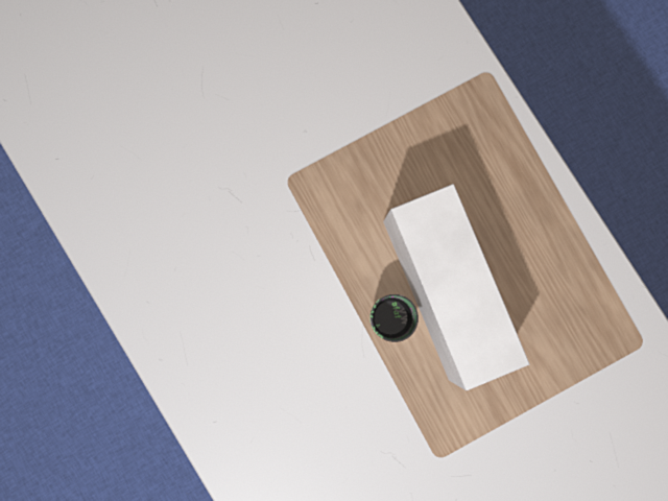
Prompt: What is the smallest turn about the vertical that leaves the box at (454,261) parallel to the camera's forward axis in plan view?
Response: 27 deg.

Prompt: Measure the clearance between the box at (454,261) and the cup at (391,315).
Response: 0.9 cm.

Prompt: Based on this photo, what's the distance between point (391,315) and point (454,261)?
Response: 12.0 cm.

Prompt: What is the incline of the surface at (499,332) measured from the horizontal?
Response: 0 deg.

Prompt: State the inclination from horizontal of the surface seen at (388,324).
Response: 0 deg.

